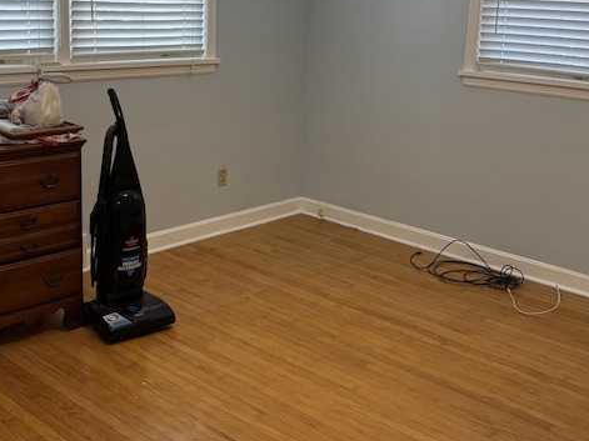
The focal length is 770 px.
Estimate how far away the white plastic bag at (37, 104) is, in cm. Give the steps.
Edge pixels: (11, 104), (62, 105)
Actual span ≈ 23.1 cm
Span in the image = √((62 − 11)² + (105 − 104)²) = 51 px
Depth = focal length × actual span ÷ span in the image = 770 × 23.1 ÷ 51 = 348.8 cm
